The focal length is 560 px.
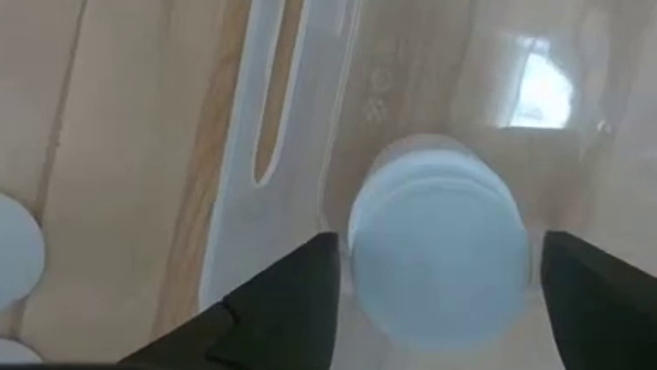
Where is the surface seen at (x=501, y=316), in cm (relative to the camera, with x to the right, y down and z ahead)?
(3.4, 2.6, 10.9)

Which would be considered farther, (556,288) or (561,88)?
(561,88)

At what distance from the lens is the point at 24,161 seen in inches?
7.62

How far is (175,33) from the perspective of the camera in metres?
0.182

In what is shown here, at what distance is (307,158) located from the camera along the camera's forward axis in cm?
18.3

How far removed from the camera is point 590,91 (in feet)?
0.558

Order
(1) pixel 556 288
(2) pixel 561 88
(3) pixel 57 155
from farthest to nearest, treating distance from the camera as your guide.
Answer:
(3) pixel 57 155
(2) pixel 561 88
(1) pixel 556 288

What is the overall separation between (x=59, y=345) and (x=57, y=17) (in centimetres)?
10.9

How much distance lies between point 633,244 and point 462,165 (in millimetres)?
100

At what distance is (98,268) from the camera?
0.645ft

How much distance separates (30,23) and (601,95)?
18.4 centimetres

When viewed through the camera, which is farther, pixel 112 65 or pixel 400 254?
pixel 112 65

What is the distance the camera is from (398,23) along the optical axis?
0.569 feet

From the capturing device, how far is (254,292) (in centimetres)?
8.0

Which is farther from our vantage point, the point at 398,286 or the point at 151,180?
the point at 151,180

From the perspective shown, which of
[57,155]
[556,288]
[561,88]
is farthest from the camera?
[57,155]

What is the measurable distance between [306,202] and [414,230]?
0.265ft

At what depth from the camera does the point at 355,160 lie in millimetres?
181

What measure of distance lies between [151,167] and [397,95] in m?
0.083

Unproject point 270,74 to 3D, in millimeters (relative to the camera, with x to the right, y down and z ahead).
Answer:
(-18, -36, 181)

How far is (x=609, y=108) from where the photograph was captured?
17.0 cm

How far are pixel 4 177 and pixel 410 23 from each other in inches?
5.61

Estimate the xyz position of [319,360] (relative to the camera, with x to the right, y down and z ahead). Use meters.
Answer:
(-0.001, 0.028, 0.091)
